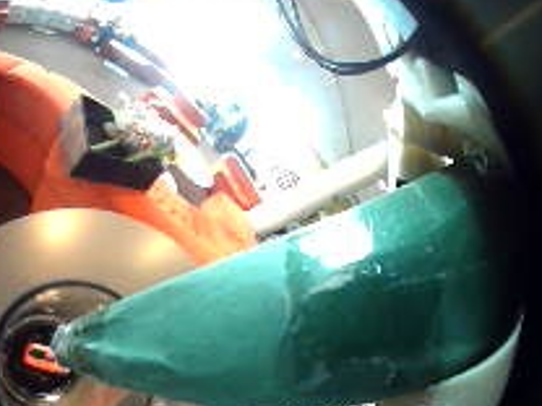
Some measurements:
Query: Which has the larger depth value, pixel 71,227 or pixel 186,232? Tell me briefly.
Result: Farther: pixel 186,232
